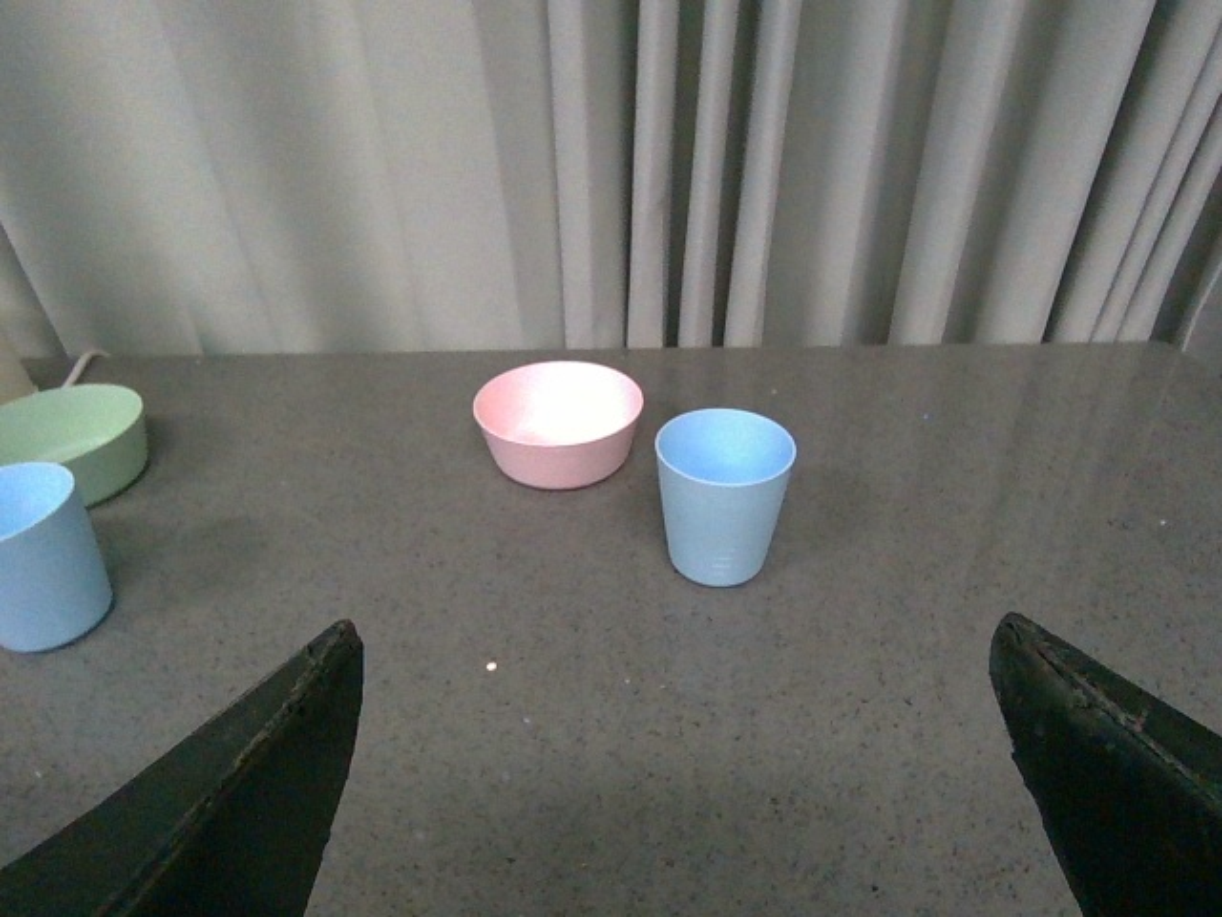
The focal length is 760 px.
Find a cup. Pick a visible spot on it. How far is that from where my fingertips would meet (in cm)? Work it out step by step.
Where the fingertips would meet: at (671, 638), depth ≈ 10.0 cm
Cup: at (722, 457), depth ≈ 45.8 cm
Forward = object depth - fingertip depth = 45.8 - 10.0 = 35.8 cm
Right of the fingertips ≈ 5.9 cm
Down from the fingertips ≈ -2.8 cm
Distance = √(forward² + right² + down²) = √(35.8² + 5.9² + (-2.8)²) = 36.4 cm
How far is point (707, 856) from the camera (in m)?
0.305
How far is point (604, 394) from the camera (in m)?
0.571
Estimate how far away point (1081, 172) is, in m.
0.597
